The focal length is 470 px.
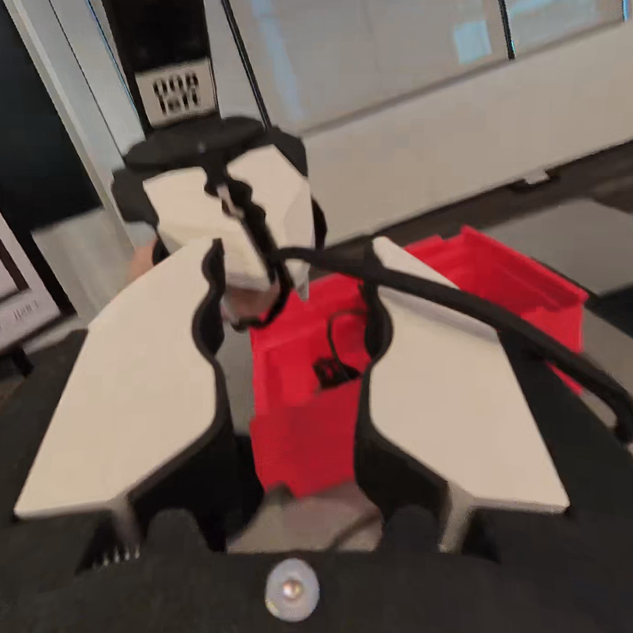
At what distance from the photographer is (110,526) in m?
0.064

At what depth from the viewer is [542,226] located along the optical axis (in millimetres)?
717

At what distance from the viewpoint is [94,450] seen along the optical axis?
71 millimetres

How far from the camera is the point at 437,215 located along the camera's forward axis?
3.001 meters

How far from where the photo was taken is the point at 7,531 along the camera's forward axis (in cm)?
6.1

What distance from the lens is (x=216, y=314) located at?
0.104 metres

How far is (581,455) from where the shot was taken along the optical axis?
73 mm

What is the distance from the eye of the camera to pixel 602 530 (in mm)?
64

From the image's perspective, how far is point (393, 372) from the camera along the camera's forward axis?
85 mm
